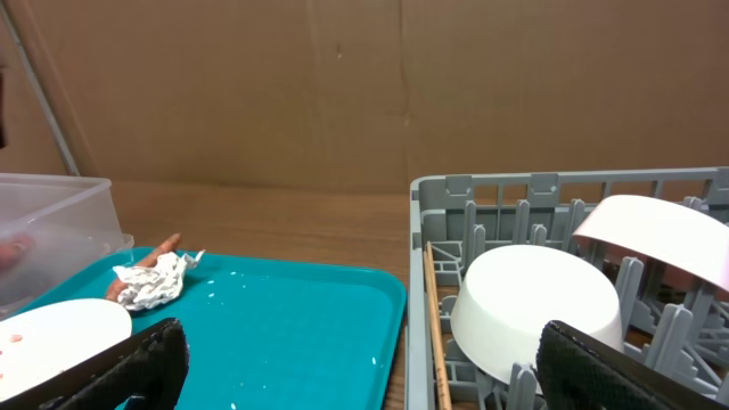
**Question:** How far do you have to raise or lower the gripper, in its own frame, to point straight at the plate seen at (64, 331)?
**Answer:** 20.1 cm down

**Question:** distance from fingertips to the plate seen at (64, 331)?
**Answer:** 41.9 cm

